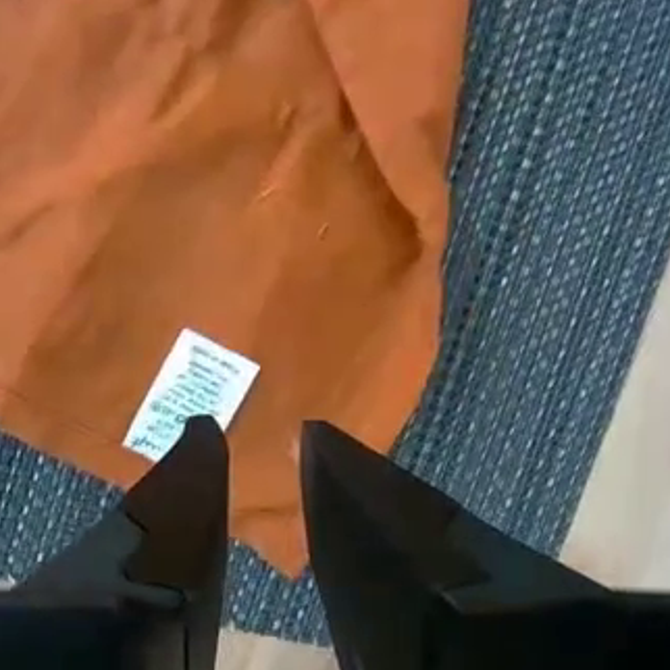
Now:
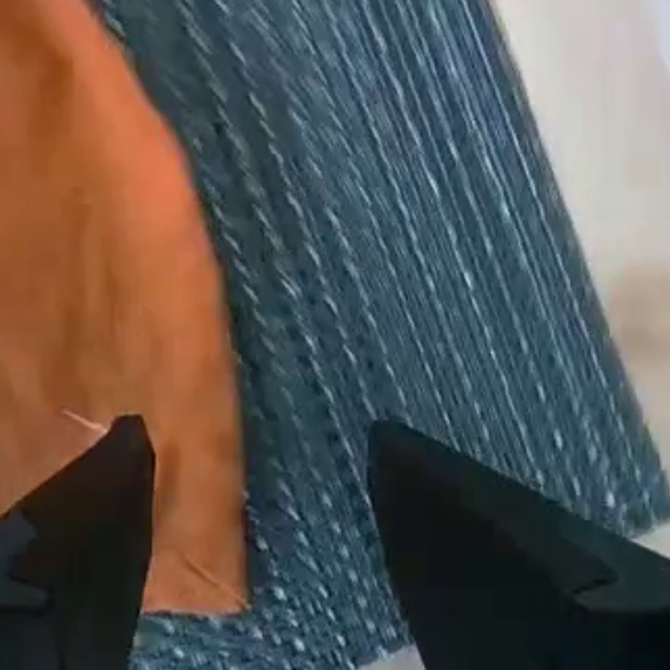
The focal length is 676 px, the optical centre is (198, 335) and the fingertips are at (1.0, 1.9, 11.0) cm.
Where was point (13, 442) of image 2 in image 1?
[255, 425]
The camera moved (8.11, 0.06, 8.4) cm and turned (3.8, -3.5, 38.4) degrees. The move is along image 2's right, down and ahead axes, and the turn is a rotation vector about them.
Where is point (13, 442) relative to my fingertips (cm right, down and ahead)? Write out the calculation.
In image 1: (255, 425)
Lens distortion: small
Corrected for the turn = (255, 425) rotated by (-3.8, 3.5, -38.4) degrees = (354, 399)
Disparity in x = 354 - 13 = 341 px
Pixels from centre = 354 - 198 = 156 px
Depth = (focal length * move right - pixels from centre * move ahead) / disparity = (676 * 8.11 - 156 * 8.4) / 341 = (5482.36 - 1310.4) / 341 = 4171.96 / 341 = 12.2 cm
Right of the camera = (x - centre x) * depth / focal length = (13 - 198) * 12.2 / 676 = -3.3 cm
Down from the camera = (y - centre y) * depth / focal length = (442 - 335) * 12.2 / 676 = 1.9 cm
Offset = (right, down, depth) - fingertips = (-3.3, 1.9, 12.2) - (1.0, 1.9, 11.0) = (-4.3, 0.0, 1.2) cm
Would closing now pinch that exact spot? maybe
